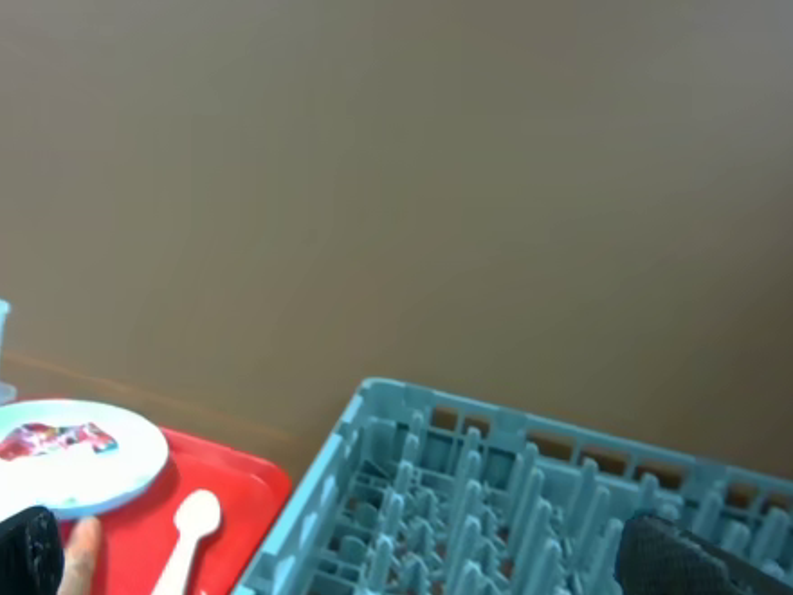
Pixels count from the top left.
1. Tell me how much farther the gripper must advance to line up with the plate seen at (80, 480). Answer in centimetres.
30.2 centimetres
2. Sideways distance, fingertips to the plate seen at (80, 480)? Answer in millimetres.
left by 212 millimetres
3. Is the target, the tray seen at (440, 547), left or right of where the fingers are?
right
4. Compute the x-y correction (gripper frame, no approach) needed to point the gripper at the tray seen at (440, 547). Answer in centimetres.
right by 8.3 centimetres; down by 30.4 centimetres
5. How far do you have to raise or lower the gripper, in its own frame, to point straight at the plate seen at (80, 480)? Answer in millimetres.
down by 240 millimetres
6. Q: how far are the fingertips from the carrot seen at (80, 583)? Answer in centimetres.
32.2 centimetres
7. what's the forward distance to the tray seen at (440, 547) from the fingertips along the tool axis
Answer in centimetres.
29.7 centimetres
